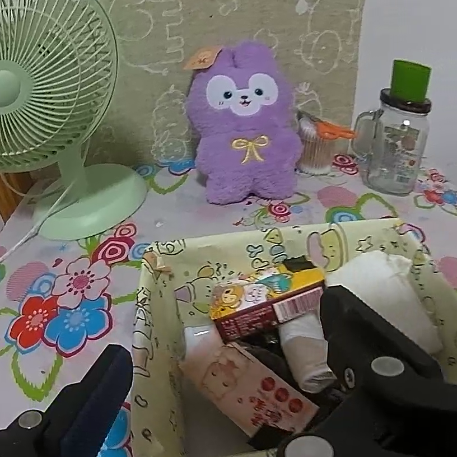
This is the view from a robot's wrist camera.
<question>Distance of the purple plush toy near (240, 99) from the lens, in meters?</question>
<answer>Roughly 0.398 meters from the viewpoint.</answer>
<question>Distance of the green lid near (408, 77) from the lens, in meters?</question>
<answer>Roughly 0.365 meters from the viewpoint.</answer>
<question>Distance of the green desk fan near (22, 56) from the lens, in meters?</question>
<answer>Roughly 0.212 meters from the viewpoint.</answer>
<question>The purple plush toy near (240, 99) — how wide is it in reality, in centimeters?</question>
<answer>Somewhere near 12.0 centimeters.</answer>
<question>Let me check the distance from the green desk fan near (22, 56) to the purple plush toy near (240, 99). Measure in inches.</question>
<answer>Straight line: 10.4 inches.</answer>
